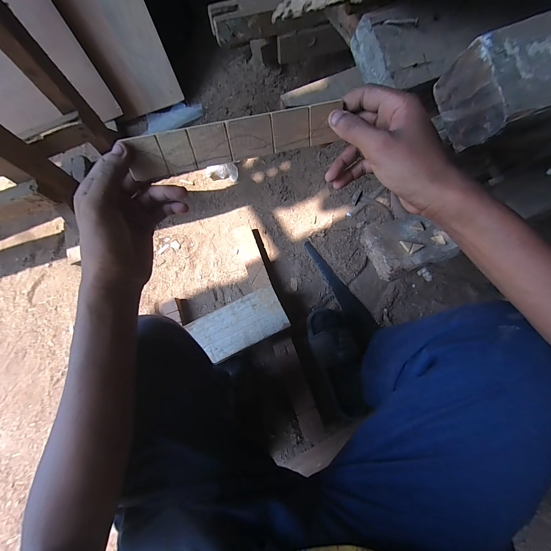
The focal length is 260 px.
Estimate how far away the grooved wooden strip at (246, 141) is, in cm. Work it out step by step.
Edge pixels: (132, 162), (329, 125)
Real span ≈ 17.8 cm
Apparent span = √((329 - 132)² + (162 - 125)²) = 200 px
Depth = focal length × real span / apparent span = 260 × 17.8 / 200 = 23.1 cm
